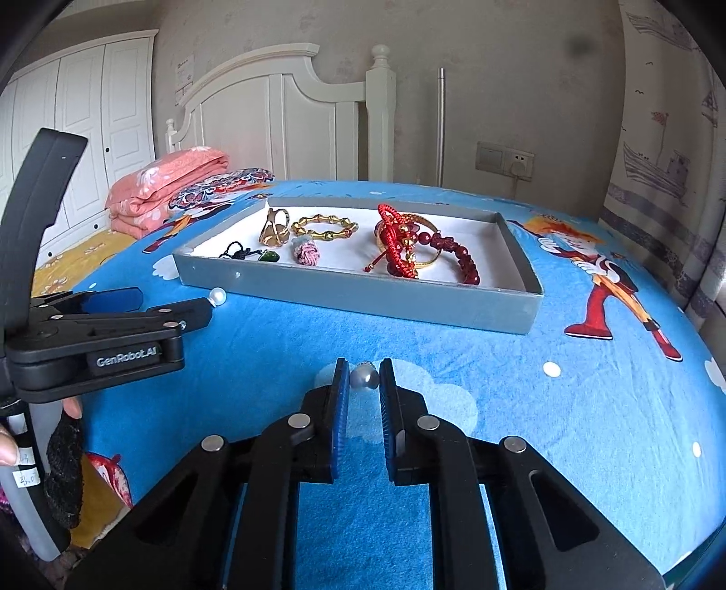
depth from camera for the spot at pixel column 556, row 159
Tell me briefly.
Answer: Roughly 583 mm.
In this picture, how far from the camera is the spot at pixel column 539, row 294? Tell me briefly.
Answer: 145 mm from the camera.
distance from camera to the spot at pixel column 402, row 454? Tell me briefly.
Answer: About 69 mm.
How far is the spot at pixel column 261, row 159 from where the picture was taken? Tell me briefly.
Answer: Around 1017 mm.
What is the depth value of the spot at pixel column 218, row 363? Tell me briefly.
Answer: I'd say 148 mm.
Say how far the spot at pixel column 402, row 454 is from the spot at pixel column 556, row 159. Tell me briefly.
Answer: My estimate is 861 mm.
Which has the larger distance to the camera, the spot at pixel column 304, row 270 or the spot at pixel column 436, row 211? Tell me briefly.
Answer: The spot at pixel column 436, row 211 is further.
